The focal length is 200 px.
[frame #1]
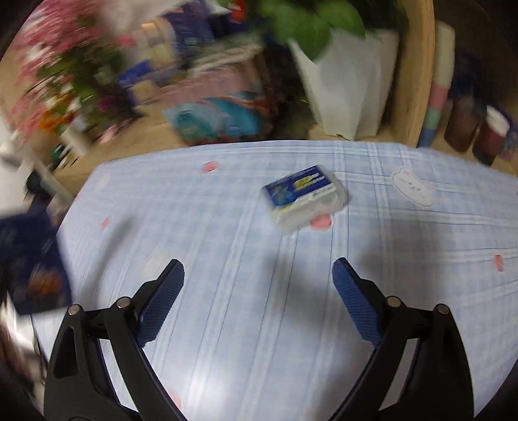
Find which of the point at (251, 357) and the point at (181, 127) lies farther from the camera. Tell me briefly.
It would be the point at (181, 127).
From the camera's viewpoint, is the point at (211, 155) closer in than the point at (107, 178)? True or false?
true
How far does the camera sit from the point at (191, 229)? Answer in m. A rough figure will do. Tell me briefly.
About 0.23 m.
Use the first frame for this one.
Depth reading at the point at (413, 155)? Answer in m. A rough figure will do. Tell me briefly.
Around 0.22 m.
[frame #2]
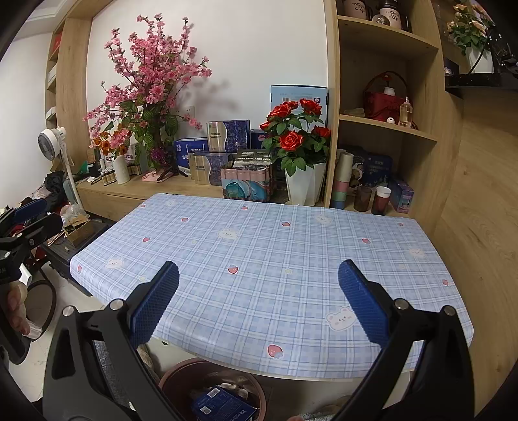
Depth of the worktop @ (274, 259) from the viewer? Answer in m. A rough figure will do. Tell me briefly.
Approximately 0.51 m.
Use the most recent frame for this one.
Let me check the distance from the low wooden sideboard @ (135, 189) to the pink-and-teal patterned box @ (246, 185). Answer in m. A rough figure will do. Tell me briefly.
0.74 m or so.
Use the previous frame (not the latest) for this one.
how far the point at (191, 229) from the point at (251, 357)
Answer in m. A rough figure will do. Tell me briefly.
Straight line: 0.16 m.
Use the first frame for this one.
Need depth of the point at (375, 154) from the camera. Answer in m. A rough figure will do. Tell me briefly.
0.24 m from the camera.
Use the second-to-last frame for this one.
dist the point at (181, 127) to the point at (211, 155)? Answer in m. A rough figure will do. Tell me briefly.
It comes to 0.10 m.
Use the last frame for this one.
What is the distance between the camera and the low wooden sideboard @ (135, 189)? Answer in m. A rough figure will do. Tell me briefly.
It's about 1.05 m away.
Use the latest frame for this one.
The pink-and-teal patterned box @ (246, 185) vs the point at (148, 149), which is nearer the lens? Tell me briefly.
Looks like the pink-and-teal patterned box @ (246, 185).
